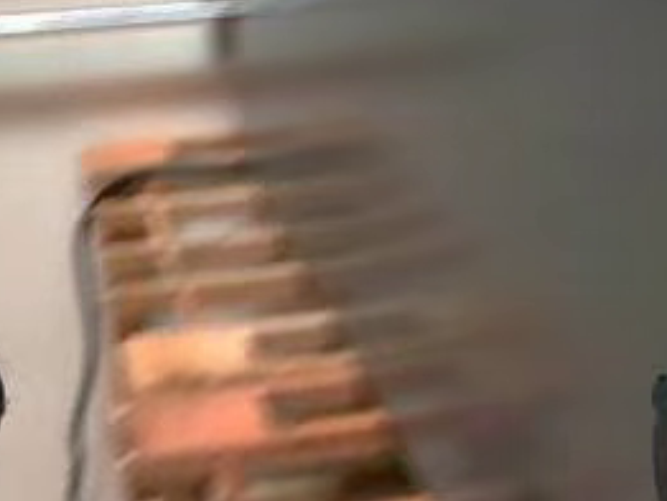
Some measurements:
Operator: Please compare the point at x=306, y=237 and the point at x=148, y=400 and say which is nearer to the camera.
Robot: point at x=148, y=400
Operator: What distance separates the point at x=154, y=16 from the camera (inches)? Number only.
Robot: 22.1
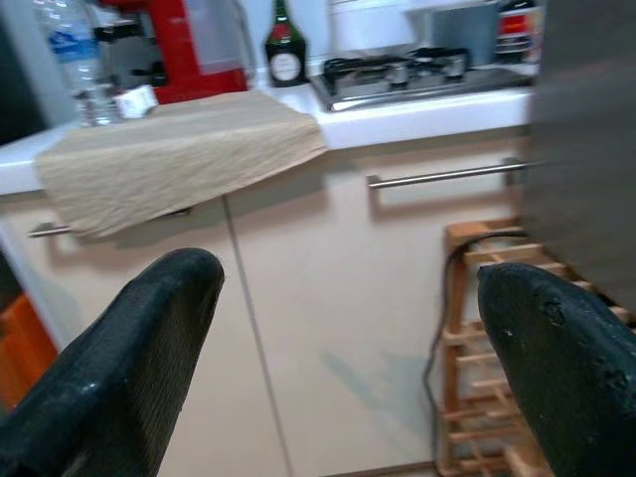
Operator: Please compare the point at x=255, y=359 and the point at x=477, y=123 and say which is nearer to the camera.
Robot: point at x=477, y=123
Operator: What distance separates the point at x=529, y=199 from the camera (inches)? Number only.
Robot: 18.1
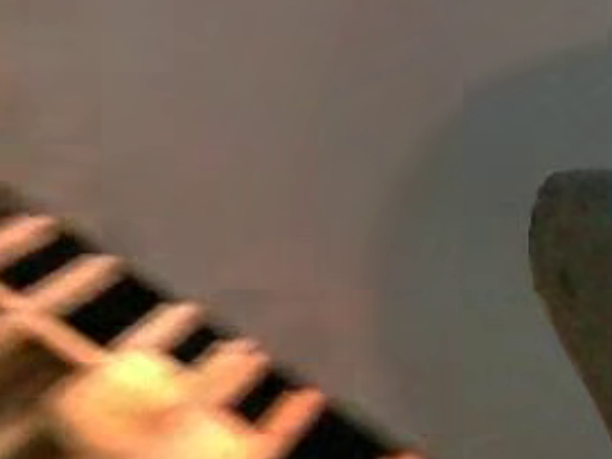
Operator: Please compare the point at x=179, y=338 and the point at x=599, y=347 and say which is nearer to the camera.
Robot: point at x=599, y=347
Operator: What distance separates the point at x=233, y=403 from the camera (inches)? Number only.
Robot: 15.8
